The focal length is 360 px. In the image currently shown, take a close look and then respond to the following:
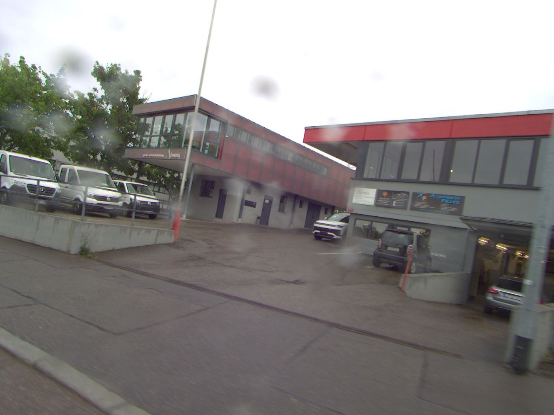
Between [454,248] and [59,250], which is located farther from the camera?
[454,248]

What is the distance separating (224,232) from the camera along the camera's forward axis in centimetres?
1726

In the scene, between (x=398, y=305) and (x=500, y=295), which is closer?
(x=398, y=305)

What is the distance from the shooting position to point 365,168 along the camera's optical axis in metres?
18.9

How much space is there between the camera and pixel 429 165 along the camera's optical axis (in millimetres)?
21434

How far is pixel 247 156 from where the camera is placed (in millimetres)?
23971

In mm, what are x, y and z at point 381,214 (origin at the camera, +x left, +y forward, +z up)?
(-5083, 17687, -321)

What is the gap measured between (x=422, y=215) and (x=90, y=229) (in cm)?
1362

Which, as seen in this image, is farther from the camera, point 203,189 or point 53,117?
point 203,189

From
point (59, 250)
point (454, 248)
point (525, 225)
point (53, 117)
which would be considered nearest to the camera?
point (59, 250)

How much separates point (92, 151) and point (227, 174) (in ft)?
35.8

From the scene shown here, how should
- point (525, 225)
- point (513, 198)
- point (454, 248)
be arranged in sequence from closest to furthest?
point (525, 225), point (513, 198), point (454, 248)

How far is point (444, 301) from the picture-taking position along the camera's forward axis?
12670mm

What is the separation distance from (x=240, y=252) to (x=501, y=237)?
10.2 m

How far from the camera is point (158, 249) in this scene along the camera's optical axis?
9.66 metres

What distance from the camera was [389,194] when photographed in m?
17.6

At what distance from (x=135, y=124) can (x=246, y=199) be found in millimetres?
12191

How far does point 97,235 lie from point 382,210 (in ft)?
43.4

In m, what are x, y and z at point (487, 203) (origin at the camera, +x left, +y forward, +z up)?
(-8.36, 14.73, 0.13)

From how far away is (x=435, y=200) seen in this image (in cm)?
1604

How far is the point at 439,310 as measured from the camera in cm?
943

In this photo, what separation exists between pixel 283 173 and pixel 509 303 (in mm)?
17117

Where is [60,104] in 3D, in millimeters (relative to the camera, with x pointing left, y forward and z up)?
(12400, 20073, 5712)
